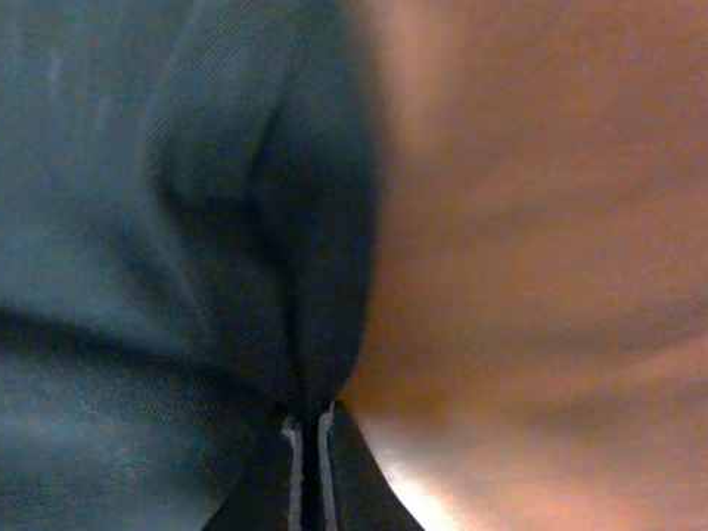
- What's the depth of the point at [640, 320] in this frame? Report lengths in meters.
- 0.121m
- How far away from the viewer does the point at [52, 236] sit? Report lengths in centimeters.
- 11.7cm
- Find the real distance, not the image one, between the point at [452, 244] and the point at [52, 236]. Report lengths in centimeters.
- 10.2cm
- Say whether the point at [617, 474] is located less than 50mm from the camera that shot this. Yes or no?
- No
